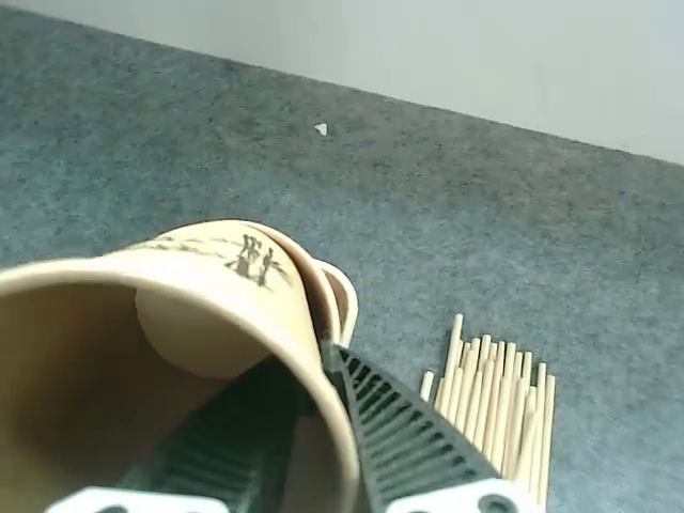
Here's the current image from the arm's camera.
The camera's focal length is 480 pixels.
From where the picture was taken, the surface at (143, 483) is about 3.0 inches away.
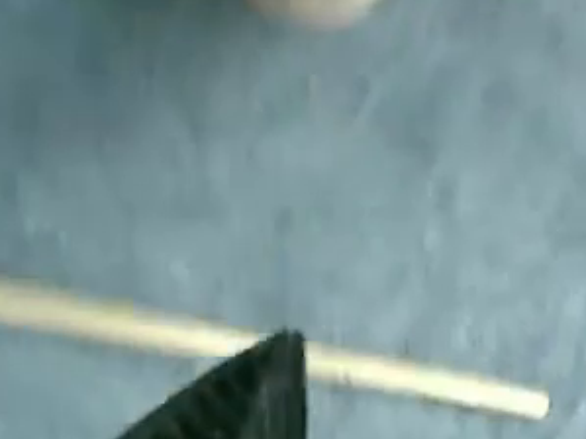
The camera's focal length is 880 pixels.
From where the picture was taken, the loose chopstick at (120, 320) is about 8.1 inches away.
